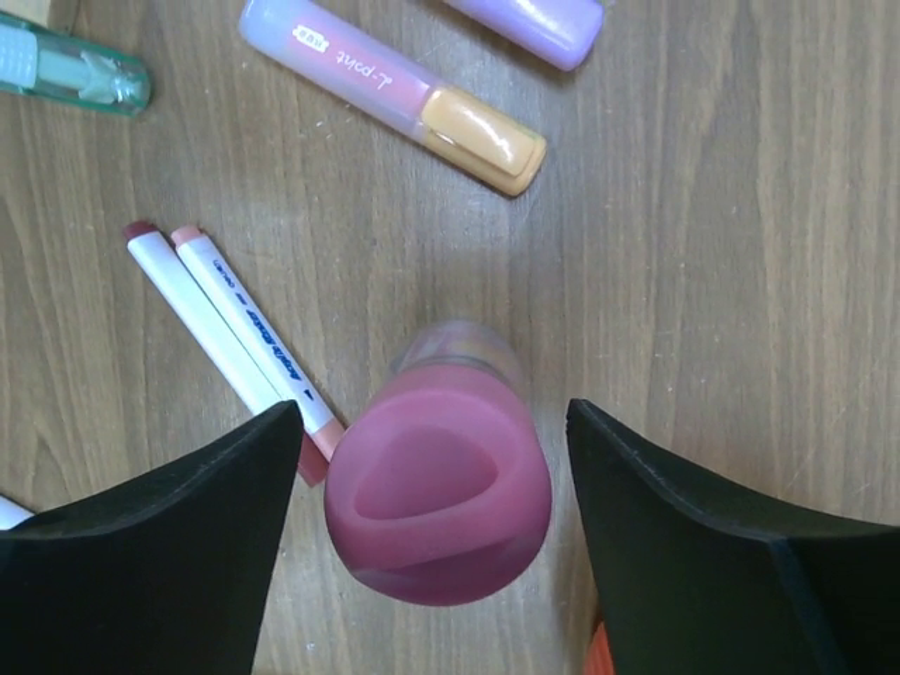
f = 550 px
the pink glue bottle camera distance (mm): 92
